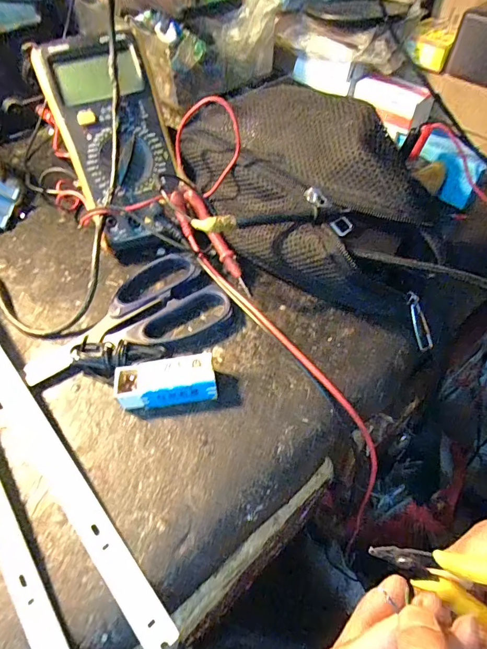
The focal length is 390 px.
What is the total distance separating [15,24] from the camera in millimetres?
417

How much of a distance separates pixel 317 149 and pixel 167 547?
0.269 m

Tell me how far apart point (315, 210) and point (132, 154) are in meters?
0.165

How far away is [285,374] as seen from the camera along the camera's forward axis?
26.1 centimetres

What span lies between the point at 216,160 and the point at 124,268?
115 mm

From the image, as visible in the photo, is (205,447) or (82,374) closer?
(205,447)

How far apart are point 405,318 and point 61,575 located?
0.260 meters

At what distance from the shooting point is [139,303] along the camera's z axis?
11.46 inches

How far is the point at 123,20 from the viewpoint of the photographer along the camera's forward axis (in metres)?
0.406

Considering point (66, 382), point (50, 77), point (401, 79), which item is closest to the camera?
point (66, 382)

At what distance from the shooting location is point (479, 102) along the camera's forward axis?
37.0cm

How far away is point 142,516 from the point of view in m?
0.209

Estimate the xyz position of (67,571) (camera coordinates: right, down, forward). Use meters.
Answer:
(-0.088, 0.123, 0.195)

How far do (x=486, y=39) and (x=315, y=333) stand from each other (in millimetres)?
301

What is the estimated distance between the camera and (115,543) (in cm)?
20.0

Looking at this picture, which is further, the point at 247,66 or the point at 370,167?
the point at 247,66

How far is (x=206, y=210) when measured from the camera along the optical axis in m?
0.315

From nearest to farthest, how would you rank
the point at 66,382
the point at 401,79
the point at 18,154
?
the point at 66,382 < the point at 401,79 < the point at 18,154

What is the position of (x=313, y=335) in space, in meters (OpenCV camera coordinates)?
(0.050, 0.008, 0.281)

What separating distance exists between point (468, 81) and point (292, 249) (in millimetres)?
276

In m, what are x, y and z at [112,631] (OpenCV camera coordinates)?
(-0.062, 0.145, 0.185)

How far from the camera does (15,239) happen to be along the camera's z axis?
35.8 cm
